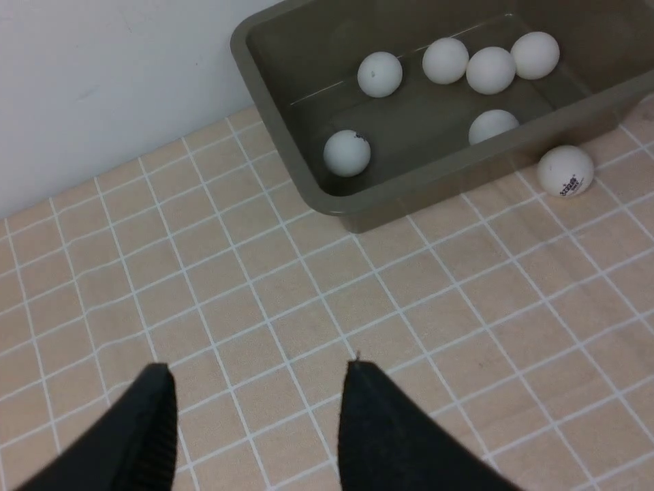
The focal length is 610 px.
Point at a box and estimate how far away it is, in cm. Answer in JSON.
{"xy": [419, 187], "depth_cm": 42.5}
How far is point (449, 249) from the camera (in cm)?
49.2
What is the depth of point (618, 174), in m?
0.494
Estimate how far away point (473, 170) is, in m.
0.472
